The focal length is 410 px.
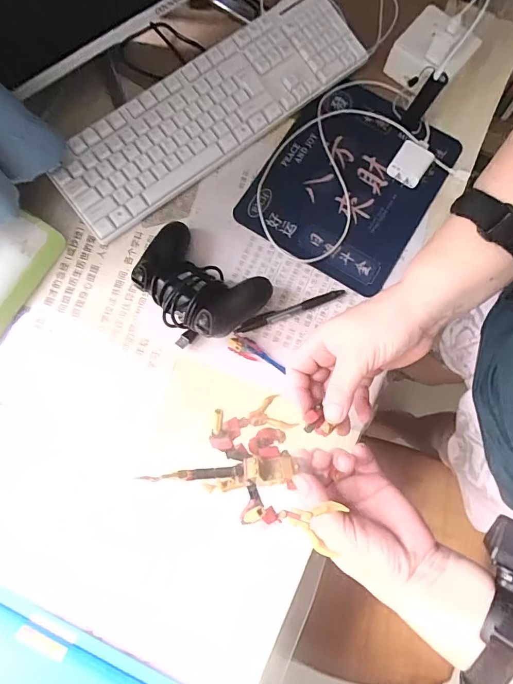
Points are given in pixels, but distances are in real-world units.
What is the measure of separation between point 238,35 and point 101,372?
457 mm

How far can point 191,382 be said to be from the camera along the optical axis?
0.490 m

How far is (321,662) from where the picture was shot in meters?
0.755

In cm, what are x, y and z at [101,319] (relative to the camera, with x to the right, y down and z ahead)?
(-18.7, -2.7, 49.5)

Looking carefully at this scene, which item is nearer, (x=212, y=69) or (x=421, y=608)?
(x=421, y=608)

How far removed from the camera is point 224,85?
0.517 metres

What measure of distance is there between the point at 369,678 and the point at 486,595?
0.638 meters

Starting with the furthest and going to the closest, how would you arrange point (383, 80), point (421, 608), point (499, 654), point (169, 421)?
point (383, 80), point (169, 421), point (421, 608), point (499, 654)

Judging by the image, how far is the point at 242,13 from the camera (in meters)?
0.569

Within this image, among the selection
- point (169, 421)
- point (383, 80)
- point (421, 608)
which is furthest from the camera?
point (383, 80)

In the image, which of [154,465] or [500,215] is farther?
[154,465]

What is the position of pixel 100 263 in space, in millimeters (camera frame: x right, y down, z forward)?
(-193, -96, 507)

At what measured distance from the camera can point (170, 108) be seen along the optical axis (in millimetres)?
508

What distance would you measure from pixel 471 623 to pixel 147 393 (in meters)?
0.378

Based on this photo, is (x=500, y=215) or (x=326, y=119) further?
(x=326, y=119)

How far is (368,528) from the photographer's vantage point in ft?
0.993

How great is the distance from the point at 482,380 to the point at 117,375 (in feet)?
1.446

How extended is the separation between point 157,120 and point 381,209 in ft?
0.990

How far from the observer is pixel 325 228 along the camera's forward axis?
52.1 centimetres

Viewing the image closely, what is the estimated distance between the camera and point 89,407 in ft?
1.649

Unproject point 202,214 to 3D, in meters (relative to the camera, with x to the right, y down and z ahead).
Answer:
(-0.069, -0.162, 0.521)

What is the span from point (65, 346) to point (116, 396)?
0.086 meters

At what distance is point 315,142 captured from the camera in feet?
1.788
